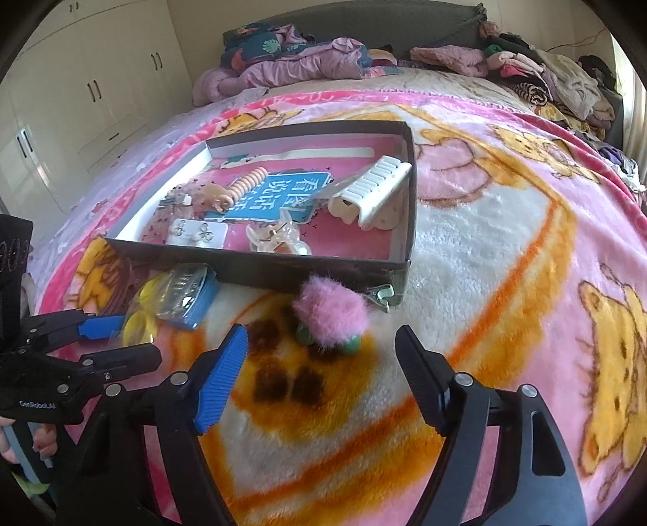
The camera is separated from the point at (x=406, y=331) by 0.10 metres.
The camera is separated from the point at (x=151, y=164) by 0.48 metres.
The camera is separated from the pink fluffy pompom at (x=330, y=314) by 0.12 metres.
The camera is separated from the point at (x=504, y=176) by 0.21 metres.
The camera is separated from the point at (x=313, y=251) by 0.18 metres.
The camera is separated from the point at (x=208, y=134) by 0.50 metres.
